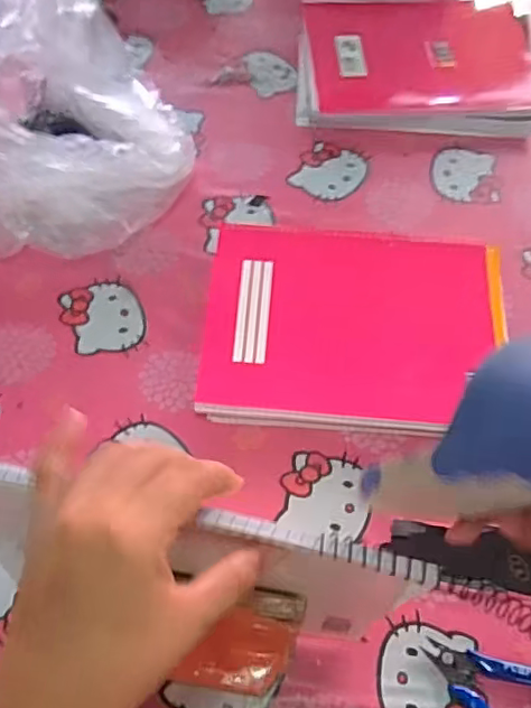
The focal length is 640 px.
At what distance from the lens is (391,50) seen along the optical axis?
805mm

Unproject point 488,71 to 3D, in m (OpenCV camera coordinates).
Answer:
(0.251, -0.312, 0.803)

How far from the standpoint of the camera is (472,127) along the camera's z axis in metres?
0.764

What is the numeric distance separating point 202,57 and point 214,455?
529mm

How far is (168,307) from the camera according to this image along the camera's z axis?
60.3 centimetres

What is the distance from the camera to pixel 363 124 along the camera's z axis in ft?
2.487

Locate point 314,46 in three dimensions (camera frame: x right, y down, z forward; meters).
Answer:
(0.052, -0.338, 0.791)

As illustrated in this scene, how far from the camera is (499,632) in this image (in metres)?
0.448

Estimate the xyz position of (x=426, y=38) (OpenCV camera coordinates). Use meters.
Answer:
(0.183, -0.356, 0.821)

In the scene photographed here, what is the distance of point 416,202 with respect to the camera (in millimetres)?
699

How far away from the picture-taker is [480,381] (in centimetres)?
22.9

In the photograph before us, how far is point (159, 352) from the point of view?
57.8 centimetres

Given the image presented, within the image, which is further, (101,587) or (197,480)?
(197,480)

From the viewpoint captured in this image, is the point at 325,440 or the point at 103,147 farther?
the point at 103,147

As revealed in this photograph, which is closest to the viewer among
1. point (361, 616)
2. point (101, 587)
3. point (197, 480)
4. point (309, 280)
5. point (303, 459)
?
point (101, 587)

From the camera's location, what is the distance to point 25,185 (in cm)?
58.5

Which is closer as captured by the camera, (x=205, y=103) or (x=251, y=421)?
(x=251, y=421)

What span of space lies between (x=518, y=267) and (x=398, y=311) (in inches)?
5.82

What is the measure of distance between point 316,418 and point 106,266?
0.255 meters

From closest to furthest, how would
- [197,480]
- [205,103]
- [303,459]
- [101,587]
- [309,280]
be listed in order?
[101,587] → [197,480] → [303,459] → [309,280] → [205,103]

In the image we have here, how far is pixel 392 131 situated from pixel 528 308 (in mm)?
263

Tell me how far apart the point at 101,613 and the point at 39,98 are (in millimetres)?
670

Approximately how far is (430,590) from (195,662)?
18.3cm
